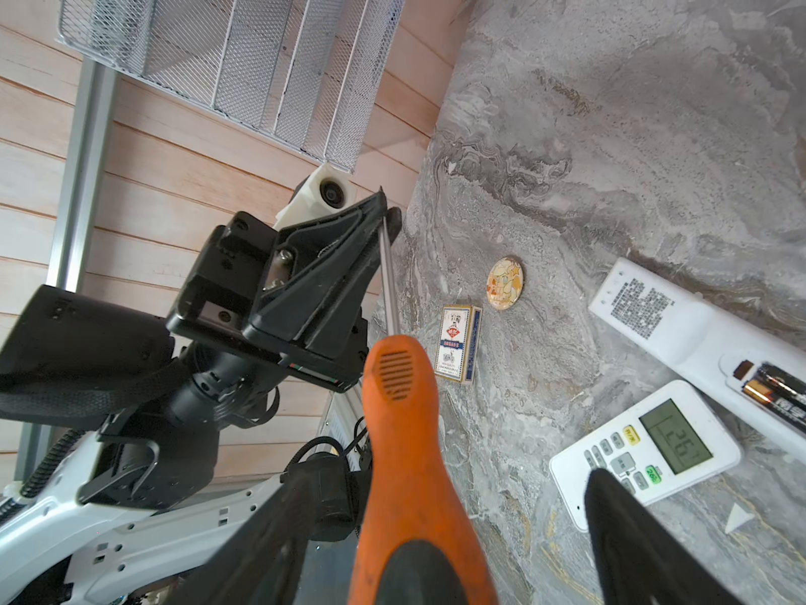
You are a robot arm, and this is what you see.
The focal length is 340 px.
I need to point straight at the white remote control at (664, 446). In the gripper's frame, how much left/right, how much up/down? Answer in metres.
Right: 0.153 metres, then down: 0.102 metres
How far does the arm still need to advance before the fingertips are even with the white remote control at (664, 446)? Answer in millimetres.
Roughly 101 millimetres
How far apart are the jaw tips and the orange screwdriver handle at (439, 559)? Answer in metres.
Roughly 0.032 metres
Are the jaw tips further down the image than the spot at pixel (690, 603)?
No
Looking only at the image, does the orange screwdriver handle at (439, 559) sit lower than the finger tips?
Yes
